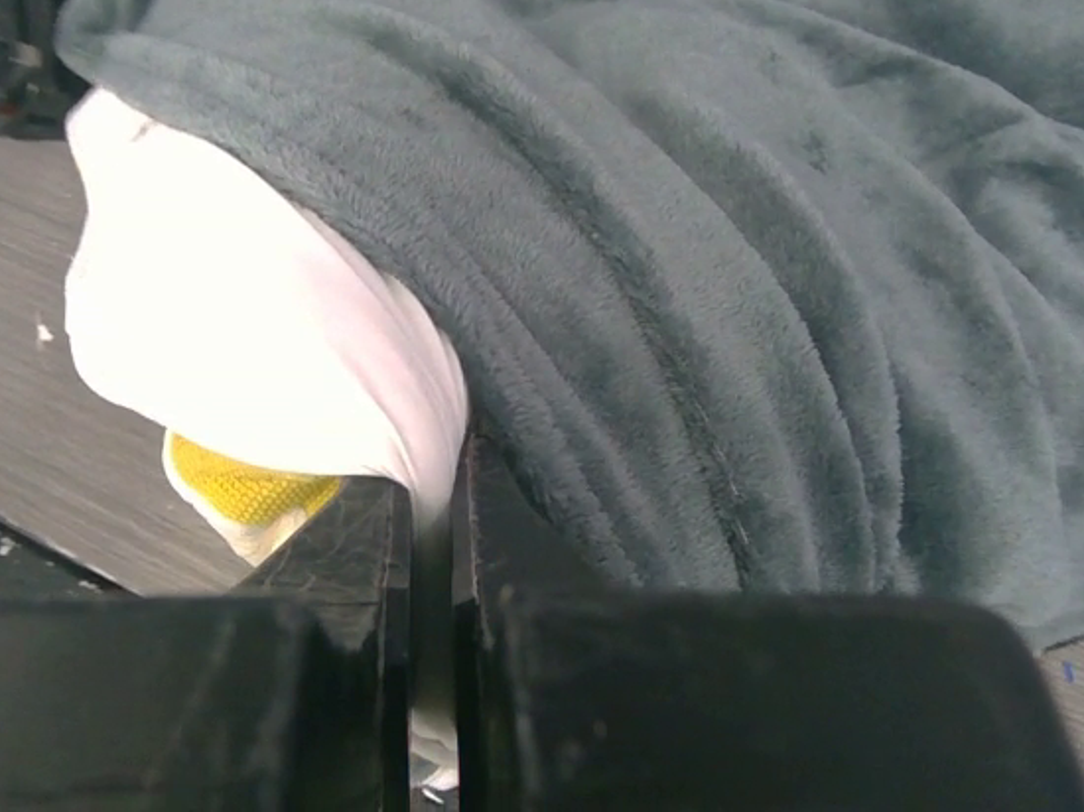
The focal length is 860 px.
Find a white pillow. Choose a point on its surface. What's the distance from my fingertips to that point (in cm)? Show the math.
Where the fingertips would meet: at (437, 453), depth: about 14.9 cm
White pillow: at (221, 320), depth: about 13.1 cm
Forward = object depth - fingertip depth = 13.1 - 14.9 = -1.8 cm
Right of the fingertips: about -3.3 cm
Down from the fingertips: about -2.3 cm
Distance = sqrt(forward^2 + right^2 + down^2) = sqrt((-1.8)^2 + (-3.3)^2 + (-2.3)^2) = 4.4 cm
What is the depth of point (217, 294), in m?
0.133
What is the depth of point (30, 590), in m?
0.452
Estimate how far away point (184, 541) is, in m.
0.442
